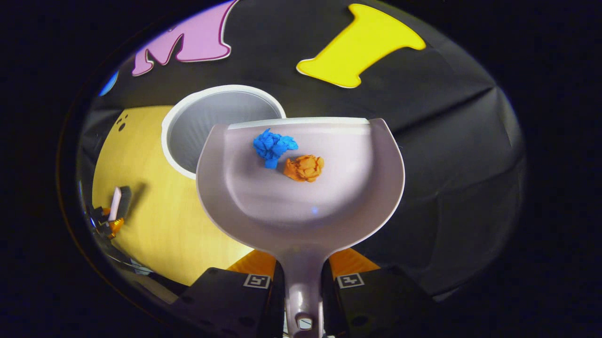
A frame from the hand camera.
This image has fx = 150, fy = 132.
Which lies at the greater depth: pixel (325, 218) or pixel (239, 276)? pixel (325, 218)
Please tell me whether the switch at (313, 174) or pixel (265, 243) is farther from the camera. I don't see the switch anywhere in the frame.
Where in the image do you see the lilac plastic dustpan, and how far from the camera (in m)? (301, 197), 0.16 meters
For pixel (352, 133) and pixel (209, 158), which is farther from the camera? pixel (352, 133)
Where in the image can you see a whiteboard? The camera can't see the whiteboard from here.
